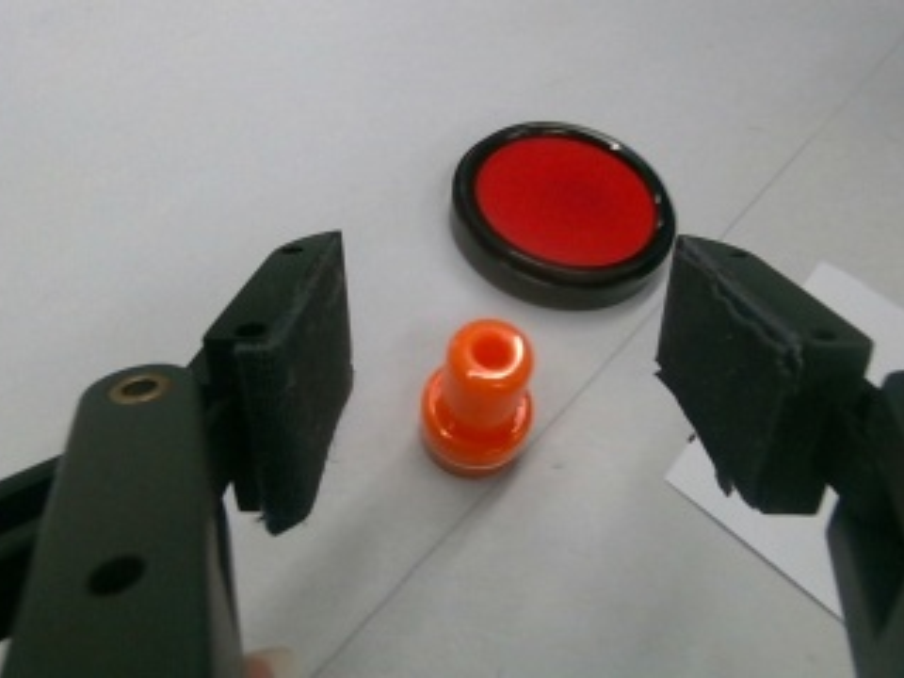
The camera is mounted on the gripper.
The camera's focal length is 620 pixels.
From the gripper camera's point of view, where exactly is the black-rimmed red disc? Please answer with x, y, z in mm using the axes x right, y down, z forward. (29, -37, 181)
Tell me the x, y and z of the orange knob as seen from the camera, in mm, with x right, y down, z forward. (2, 13, 124)
